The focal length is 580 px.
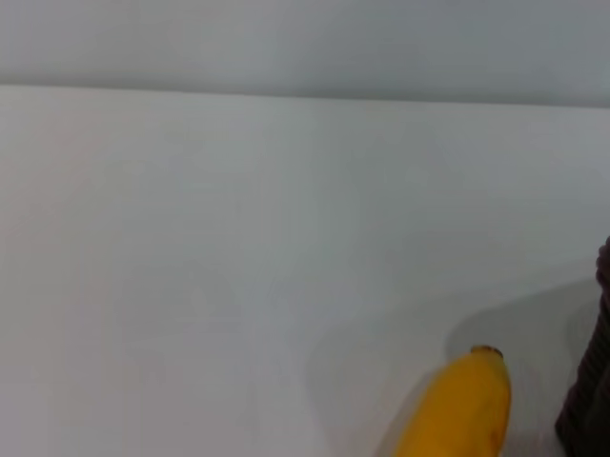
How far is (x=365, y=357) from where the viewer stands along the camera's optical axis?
1.042 ft

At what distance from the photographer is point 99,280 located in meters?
0.329

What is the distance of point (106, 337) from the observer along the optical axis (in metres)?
0.304

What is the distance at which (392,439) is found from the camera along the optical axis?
0.287m

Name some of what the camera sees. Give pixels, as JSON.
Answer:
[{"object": "basket", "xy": [590, 401]}]

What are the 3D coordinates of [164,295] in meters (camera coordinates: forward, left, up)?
(0.328, 0.076, -0.036)

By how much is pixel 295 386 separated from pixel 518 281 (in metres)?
0.168

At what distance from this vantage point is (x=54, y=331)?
11.90 inches

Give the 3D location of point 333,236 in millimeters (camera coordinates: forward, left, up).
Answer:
(378, -23, -4)

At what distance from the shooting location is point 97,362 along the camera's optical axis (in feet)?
0.964

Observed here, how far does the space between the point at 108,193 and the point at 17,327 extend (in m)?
0.107

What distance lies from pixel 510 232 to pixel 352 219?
113mm

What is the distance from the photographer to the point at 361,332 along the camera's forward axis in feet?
1.080

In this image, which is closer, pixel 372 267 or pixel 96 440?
pixel 96 440

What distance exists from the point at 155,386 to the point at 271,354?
0.061 meters

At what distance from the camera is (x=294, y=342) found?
31.8 centimetres

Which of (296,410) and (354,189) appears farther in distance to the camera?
(354,189)
